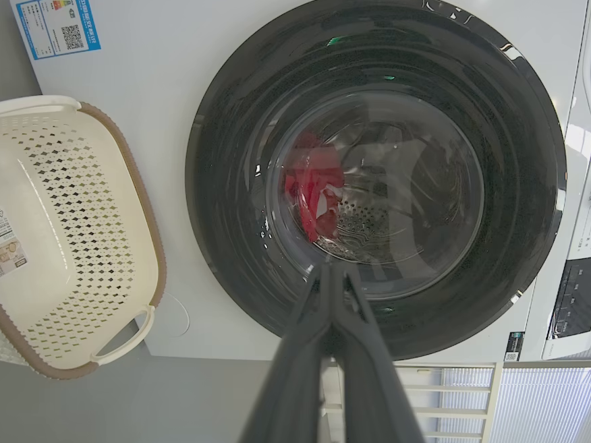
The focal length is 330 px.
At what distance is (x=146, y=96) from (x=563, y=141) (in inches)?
19.09

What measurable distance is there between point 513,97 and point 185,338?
1.964 ft

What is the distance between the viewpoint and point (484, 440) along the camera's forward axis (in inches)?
54.82

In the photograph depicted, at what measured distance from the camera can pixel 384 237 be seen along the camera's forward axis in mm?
474

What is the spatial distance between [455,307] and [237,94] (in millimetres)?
378

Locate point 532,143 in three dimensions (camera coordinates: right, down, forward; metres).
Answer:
(0.255, -0.084, 0.319)

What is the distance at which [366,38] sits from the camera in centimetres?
31.9

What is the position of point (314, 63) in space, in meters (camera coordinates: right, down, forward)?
(0.021, -0.168, 0.343)

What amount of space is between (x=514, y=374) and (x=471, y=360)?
3.327 ft

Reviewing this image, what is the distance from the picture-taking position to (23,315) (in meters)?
0.45

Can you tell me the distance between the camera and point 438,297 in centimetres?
42.7

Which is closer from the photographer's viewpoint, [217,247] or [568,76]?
[568,76]

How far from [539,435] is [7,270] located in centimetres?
187.0

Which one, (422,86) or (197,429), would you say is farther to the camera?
(197,429)

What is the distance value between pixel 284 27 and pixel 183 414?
2.637ft

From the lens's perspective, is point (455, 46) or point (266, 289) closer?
point (455, 46)

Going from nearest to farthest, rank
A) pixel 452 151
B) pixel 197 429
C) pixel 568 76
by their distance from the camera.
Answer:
pixel 568 76 → pixel 452 151 → pixel 197 429

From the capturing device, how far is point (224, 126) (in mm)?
382

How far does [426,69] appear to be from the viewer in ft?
1.08

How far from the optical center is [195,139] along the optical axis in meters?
0.39

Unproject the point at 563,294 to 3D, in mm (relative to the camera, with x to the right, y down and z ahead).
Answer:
(374, 105, 410)

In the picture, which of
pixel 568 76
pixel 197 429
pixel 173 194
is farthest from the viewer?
pixel 197 429

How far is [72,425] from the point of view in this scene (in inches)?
20.00
